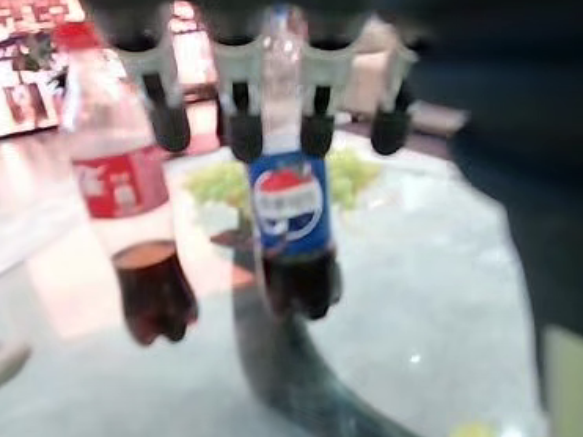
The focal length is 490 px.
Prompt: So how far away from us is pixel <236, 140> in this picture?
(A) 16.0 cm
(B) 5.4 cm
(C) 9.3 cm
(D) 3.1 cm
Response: A

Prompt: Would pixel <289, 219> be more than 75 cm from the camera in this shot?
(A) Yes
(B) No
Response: B

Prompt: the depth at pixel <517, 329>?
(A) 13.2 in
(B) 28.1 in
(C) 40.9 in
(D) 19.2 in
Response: A

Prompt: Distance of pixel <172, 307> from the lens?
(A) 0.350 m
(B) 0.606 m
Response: A

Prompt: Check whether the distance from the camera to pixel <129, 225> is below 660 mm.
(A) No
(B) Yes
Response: B

